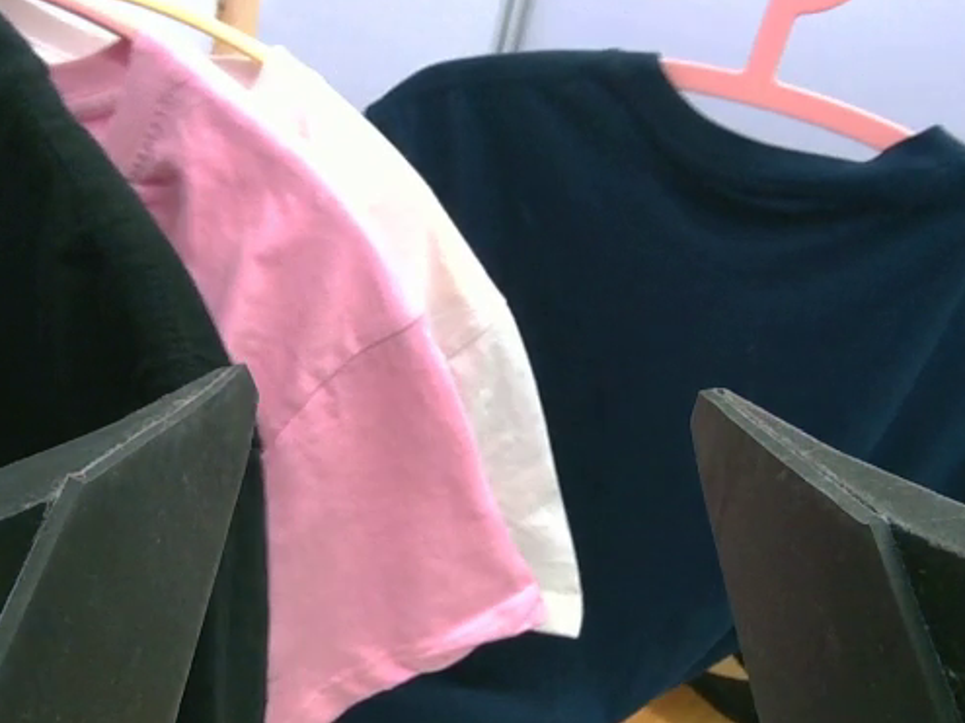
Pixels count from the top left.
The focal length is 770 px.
Among the black t-shirt at pixel [43, 299] and the navy t-shirt at pixel [671, 256], the end effector's fingertips are closer to the black t-shirt.
